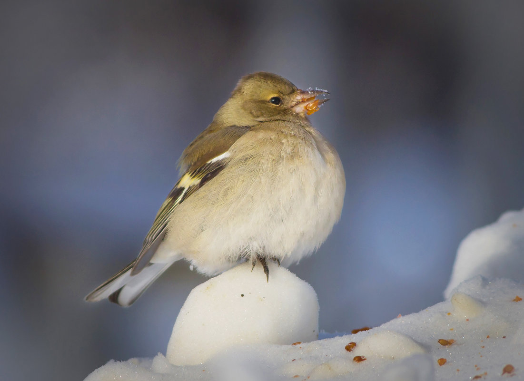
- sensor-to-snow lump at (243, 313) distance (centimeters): 26
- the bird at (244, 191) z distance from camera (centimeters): 29
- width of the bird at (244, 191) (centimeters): 7
